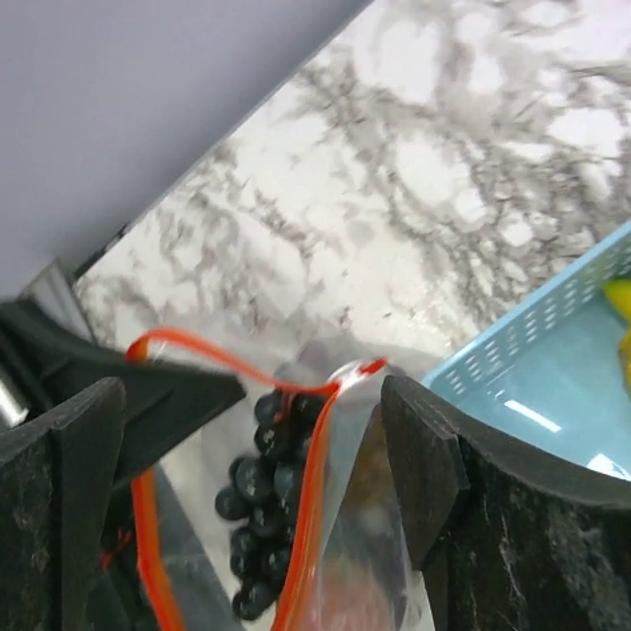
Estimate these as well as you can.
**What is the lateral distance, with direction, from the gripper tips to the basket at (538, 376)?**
Right: 7.5 in

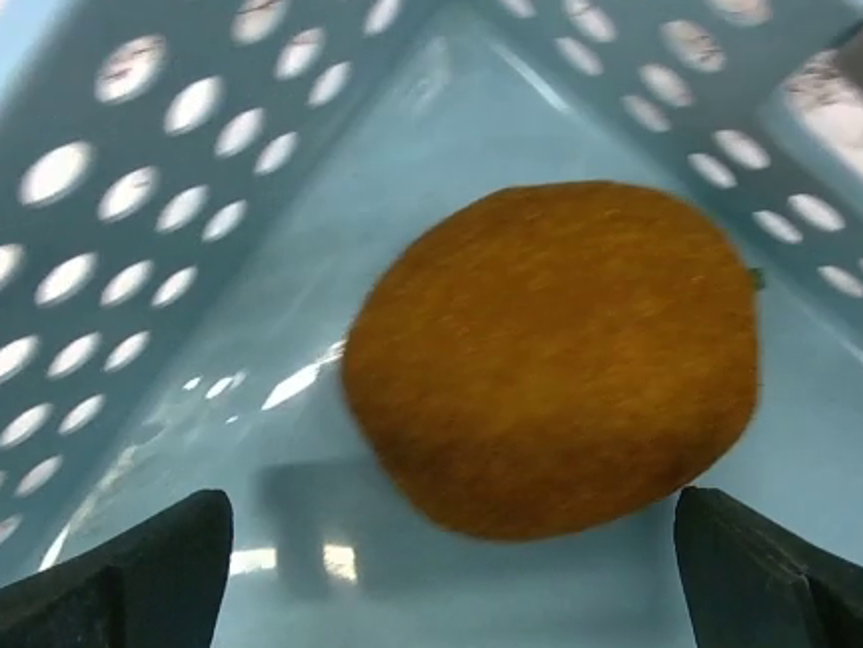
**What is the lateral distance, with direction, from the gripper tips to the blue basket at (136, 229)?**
Left: 1.7 in

